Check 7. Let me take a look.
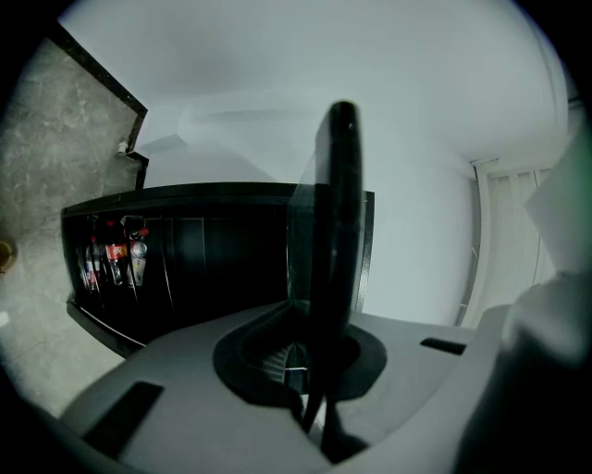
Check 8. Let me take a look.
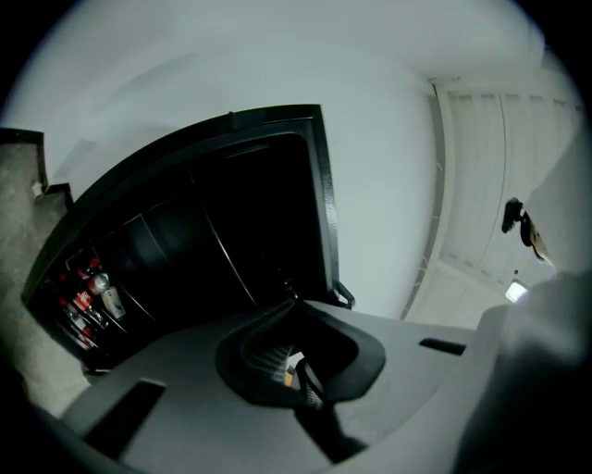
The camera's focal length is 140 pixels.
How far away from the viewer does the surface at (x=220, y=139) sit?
The distance between the lens and the surface at (x=220, y=139) is 0.117 m.
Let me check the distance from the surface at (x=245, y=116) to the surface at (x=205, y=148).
The 3D distance between the surface at (x=245, y=116) and the surface at (x=205, y=148) comes to 0.053 m.
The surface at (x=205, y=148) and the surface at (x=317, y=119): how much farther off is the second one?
Compared with the surface at (x=205, y=148), the surface at (x=317, y=119) is farther from the lens by 0.027 m.
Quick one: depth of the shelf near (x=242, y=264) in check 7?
From the lens, the shelf near (x=242, y=264) in check 7 is about 0.491 m away.
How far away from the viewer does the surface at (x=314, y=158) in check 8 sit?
Seen from the camera, the surface at (x=314, y=158) in check 8 lies at a depth of 0.164 m.
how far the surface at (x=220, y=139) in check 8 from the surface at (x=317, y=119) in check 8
The segment joining the surface at (x=220, y=139) in check 8 and the surface at (x=317, y=119) in check 8 has a length of 0.116 m.
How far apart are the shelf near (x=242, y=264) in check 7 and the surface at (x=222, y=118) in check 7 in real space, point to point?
The distance from the shelf near (x=242, y=264) in check 7 to the surface at (x=222, y=118) in check 7 is 0.690 m.
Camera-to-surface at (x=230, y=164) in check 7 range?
From where the picture was taken, the surface at (x=230, y=164) in check 7 is about 0.545 m away.
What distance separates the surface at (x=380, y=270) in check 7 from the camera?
The estimated depth of the surface at (x=380, y=270) in check 7 from the camera is 0.648 m.
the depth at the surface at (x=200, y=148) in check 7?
The camera depth at the surface at (x=200, y=148) in check 7 is 0.523 m.
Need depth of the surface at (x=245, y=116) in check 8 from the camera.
Measured from the camera, the surface at (x=245, y=116) in check 8 is 0.114 m away.
